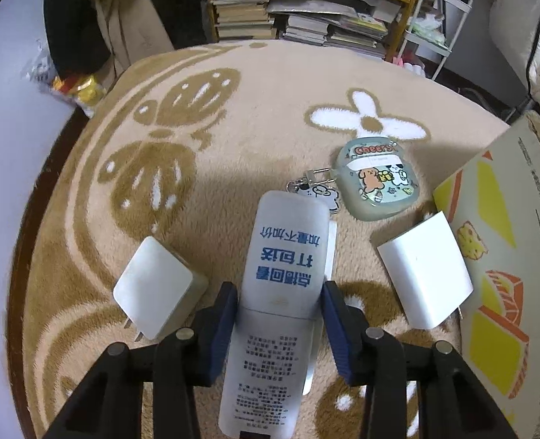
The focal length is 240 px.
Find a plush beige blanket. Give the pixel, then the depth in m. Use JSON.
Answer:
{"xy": [282, 90], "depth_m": 0.204}

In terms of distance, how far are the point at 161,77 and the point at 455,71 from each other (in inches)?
55.15

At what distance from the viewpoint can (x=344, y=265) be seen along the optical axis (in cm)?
14.4

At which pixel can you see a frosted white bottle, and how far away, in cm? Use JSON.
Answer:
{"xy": [279, 303], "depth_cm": 10.2}

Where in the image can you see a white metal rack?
(437, 20)

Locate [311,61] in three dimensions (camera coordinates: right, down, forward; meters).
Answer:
(0.046, -0.181, 0.227)

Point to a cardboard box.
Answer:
(515, 264)

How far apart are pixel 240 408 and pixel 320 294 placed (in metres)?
0.069

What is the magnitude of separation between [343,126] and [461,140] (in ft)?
0.479

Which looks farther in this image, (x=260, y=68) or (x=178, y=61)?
(x=178, y=61)

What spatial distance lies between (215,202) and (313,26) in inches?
33.67

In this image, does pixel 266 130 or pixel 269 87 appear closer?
pixel 266 130

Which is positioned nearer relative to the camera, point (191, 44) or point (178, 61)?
point (178, 61)

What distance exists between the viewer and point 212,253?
0.485 ft

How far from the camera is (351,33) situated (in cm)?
65.8

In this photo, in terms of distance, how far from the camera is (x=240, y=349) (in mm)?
97

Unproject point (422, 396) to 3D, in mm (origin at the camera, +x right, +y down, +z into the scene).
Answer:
(50, 58, 50)

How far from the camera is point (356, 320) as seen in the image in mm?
83

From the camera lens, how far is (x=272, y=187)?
16.3 centimetres

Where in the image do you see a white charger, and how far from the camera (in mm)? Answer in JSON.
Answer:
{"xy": [155, 291], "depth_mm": 120}

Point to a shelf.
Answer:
[302,12]

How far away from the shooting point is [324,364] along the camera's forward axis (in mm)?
123

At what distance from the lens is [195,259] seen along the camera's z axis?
5.78 inches
